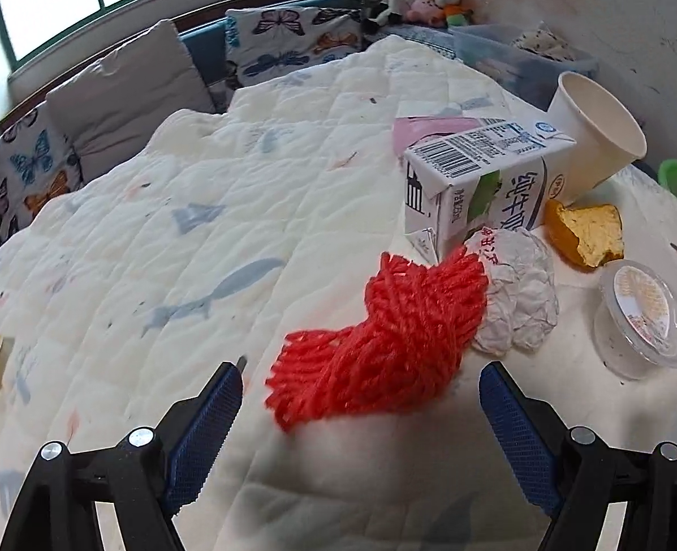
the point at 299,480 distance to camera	13.5 centimeters
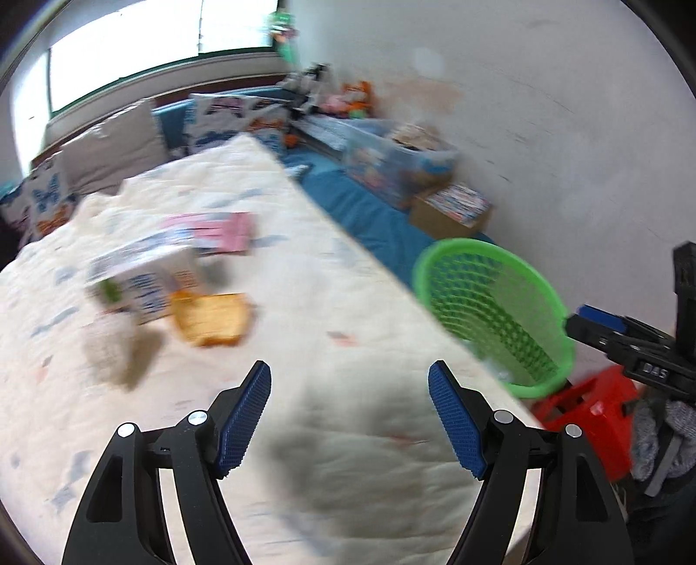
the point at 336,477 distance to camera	14.6 centimeters
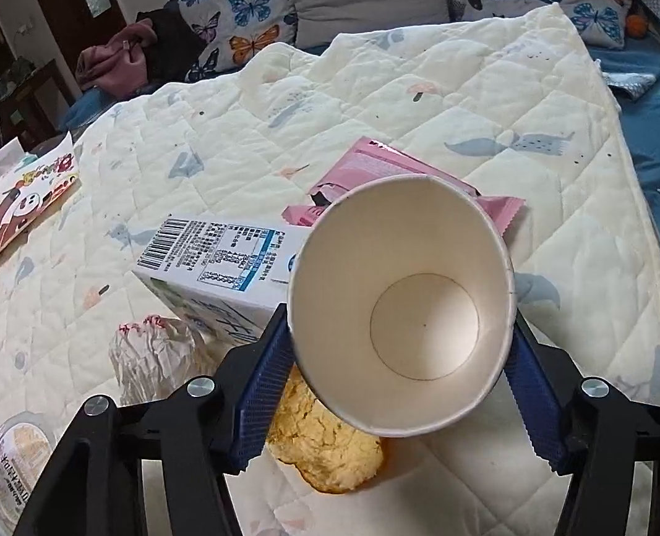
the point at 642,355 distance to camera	13.1 centimeters
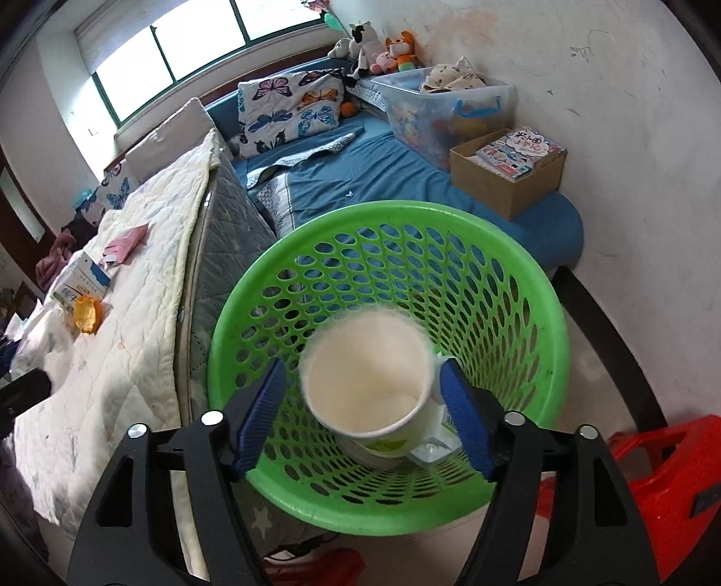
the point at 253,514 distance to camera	13.6 centimeters
